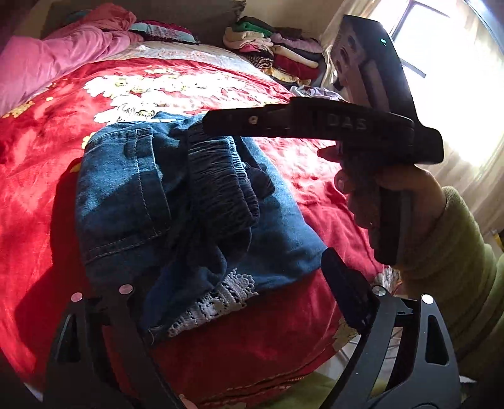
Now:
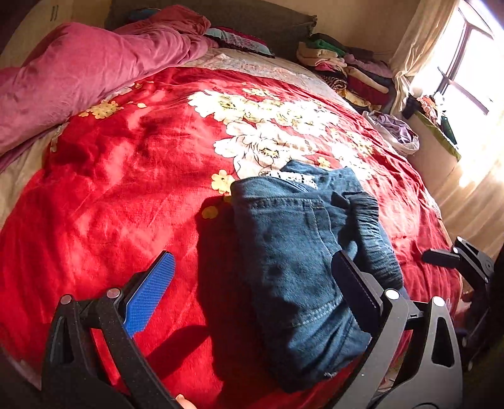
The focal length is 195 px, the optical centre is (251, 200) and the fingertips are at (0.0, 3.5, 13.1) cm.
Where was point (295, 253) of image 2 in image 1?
[101, 180]
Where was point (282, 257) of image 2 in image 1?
[89, 186]
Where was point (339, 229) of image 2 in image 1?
[168, 158]
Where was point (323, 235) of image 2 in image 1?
[141, 162]
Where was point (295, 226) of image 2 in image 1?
[112, 156]
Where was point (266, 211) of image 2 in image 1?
[92, 150]
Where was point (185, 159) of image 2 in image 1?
[68, 130]
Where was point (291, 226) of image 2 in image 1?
[107, 157]
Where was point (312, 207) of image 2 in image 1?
[137, 136]
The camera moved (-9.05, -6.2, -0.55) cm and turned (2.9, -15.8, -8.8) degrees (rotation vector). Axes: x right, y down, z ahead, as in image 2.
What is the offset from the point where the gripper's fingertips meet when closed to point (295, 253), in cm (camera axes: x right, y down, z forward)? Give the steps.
Match in image 1: (101, 180)
Lens distortion: too large to triangulate
Depth by eye ≈ 13.7 cm
Right of the camera ≈ 3.2 cm
Down from the camera ≈ 3.9 cm
Offset = (right, down, depth) − fingertips = (3.2, 3.9, 13.7) − (0.0, 3.5, 13.1) = (3.2, 0.4, 0.6) cm
Between the fingers? maybe
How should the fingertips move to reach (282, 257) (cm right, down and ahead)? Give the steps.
Match in image 1: (89, 186)
Lens distortion: too large to triangulate
Depth by eye ≈ 13.6 cm
Right of the camera = (x − centre x) × depth / focal length = (282 − 251) × 13.6 / 195 = 2.2 cm
Down from the camera = (y − centre y) × depth / focal length = (257 − 200) × 13.6 / 195 = 4.0 cm
Offset = (right, down, depth) − fingertips = (2.2, 4.0, 13.6) − (0.0, 3.5, 13.1) = (2.2, 0.5, 0.5) cm
Between the fingers? maybe
